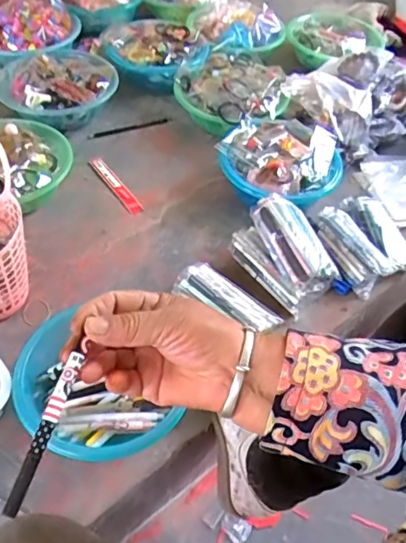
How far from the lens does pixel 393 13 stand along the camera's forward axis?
1.49 meters

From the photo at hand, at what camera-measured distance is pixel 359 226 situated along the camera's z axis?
2.993ft

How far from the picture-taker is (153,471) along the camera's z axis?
671 mm

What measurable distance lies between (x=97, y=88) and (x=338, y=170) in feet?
1.72

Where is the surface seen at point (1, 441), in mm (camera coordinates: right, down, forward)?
(-264, 224, 684)

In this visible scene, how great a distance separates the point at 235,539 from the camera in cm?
78.2

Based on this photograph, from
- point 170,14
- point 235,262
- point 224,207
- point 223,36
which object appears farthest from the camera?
point 170,14

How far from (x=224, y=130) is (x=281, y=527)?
761 mm

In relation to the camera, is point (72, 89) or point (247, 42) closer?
point (72, 89)

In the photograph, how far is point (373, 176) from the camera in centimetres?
107.6

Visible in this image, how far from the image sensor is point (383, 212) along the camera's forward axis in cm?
96.5

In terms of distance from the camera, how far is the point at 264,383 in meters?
0.34

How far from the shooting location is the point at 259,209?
0.86m

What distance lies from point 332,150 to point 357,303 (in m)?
0.32

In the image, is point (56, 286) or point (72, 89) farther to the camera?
point (72, 89)

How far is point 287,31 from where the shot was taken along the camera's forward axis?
133.3 centimetres

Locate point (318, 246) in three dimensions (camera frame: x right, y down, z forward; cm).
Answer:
(19.2, -4.2, 85.2)

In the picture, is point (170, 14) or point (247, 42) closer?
point (247, 42)

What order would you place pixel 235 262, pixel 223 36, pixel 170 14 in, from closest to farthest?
pixel 235 262
pixel 223 36
pixel 170 14

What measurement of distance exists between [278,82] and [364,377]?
0.95m

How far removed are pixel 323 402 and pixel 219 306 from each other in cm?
47.7

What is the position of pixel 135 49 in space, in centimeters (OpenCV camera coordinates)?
(-14.9, -49.3, 120.1)

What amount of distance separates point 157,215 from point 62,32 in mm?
584
